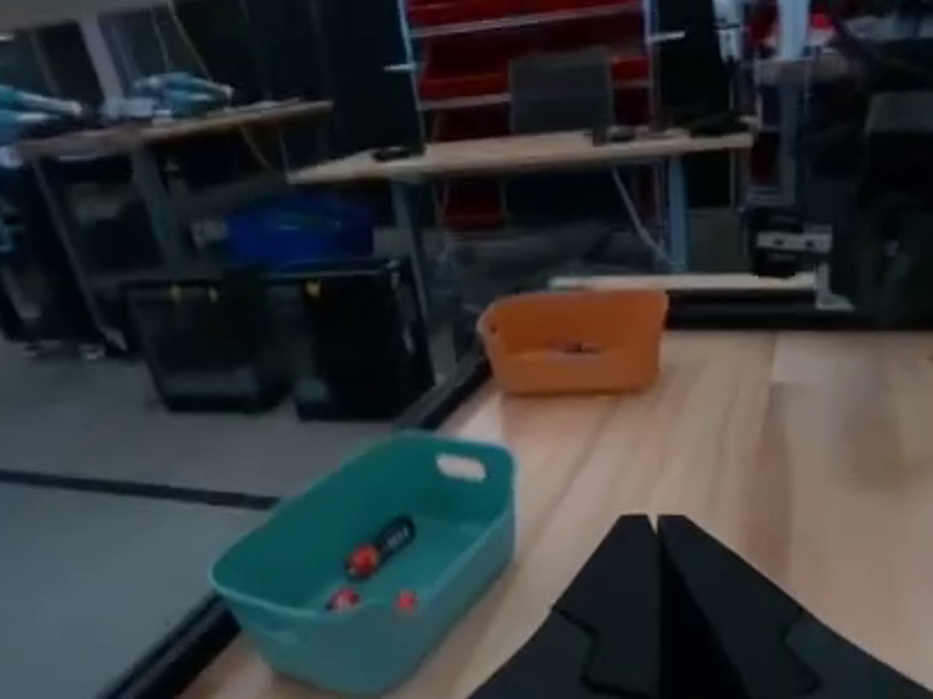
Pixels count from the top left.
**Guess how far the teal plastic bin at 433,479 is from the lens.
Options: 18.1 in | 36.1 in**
18.1 in

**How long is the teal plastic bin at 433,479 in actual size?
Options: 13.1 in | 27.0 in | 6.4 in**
6.4 in

